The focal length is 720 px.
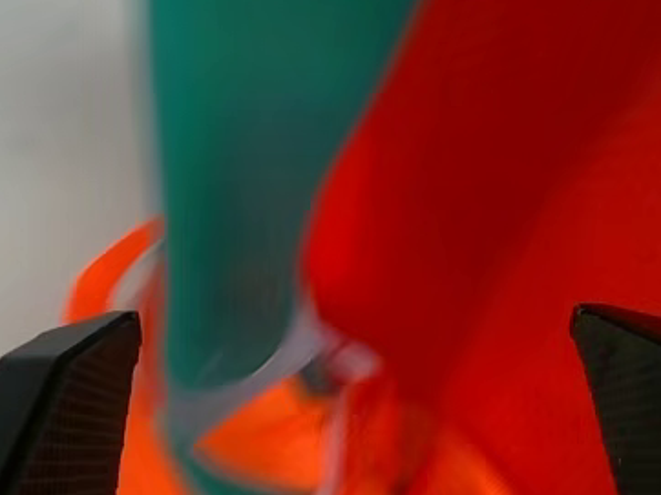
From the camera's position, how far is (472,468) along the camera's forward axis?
14.9cm

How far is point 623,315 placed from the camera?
94 millimetres

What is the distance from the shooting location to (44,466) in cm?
6.5

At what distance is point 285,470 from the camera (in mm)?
155

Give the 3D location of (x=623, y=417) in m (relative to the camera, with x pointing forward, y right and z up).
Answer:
(0.090, 0.037, -0.021)

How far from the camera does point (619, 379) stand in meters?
0.091

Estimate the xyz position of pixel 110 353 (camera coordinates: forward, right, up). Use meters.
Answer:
(0.088, -0.027, -0.013)

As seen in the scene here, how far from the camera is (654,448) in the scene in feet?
0.269

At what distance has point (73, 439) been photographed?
7.3 cm

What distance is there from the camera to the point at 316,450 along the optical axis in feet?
0.506

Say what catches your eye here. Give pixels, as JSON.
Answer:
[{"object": "teal strap", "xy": [256, 81]}]
